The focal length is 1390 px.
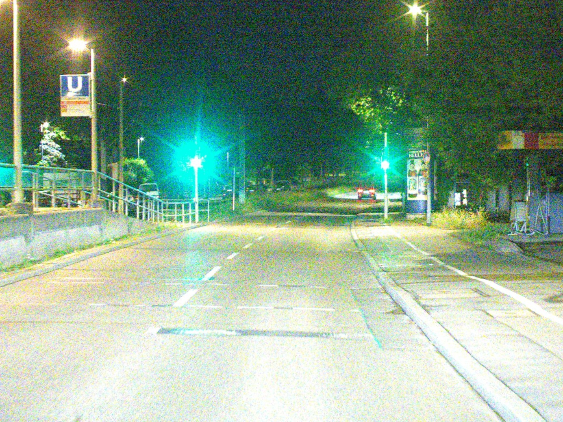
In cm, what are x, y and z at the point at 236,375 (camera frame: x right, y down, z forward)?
(-37, 134, 1145)

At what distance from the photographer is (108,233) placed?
3365 centimetres

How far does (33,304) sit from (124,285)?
11.8 feet

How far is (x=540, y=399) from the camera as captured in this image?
31.8 feet

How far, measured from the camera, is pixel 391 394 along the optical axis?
1086cm

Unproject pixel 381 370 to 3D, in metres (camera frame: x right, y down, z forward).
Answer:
(0.87, 1.37, 12.12)

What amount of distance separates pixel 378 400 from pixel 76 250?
63.7 ft

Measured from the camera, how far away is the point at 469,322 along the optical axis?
15261 mm

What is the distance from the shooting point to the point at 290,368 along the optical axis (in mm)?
12083

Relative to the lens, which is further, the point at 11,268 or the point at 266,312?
the point at 11,268

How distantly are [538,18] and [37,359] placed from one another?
2382 centimetres

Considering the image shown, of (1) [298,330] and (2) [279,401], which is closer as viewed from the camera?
(2) [279,401]

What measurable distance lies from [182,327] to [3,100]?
56516 millimetres

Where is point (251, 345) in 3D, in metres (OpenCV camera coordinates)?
(-0.29, 1.31, 13.67)

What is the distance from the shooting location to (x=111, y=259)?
1137 inches

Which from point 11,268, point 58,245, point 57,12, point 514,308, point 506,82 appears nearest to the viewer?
point 514,308

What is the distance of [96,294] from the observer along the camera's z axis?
19.6 meters

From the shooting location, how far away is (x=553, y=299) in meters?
17.6

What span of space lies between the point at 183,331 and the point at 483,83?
830 inches

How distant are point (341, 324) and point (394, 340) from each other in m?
1.59

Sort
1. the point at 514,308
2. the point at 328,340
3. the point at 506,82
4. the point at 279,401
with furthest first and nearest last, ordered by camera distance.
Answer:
1. the point at 506,82
2. the point at 514,308
3. the point at 328,340
4. the point at 279,401

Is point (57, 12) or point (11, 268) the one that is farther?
point (57, 12)

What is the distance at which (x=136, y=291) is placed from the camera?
20633 millimetres
